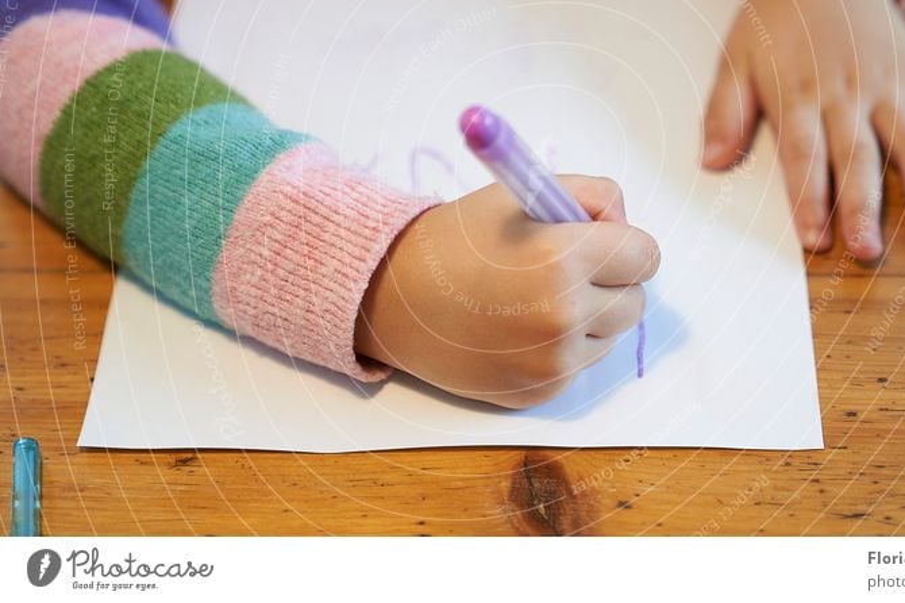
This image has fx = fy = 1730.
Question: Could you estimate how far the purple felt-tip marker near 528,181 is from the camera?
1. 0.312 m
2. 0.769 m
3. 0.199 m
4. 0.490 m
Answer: 4

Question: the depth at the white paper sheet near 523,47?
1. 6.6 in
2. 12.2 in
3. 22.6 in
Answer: 3

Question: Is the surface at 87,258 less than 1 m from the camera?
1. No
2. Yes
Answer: 2

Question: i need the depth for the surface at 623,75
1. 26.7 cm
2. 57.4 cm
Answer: 2

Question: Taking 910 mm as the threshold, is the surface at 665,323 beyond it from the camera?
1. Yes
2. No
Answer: 2

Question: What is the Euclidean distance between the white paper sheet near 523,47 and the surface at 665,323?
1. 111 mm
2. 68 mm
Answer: 1

